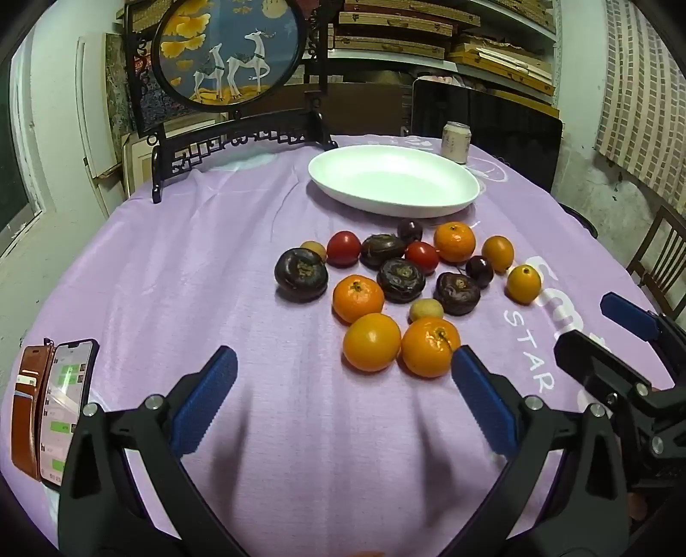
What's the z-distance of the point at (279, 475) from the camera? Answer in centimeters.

11.4 centimeters or so.

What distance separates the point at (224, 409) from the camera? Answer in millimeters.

I'd estimate 141 millimeters.

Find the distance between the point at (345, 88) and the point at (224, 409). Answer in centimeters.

roughly 125.9 centimeters

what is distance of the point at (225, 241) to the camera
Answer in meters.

Close to 0.276 meters.

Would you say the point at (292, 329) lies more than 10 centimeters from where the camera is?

Yes

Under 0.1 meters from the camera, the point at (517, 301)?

No

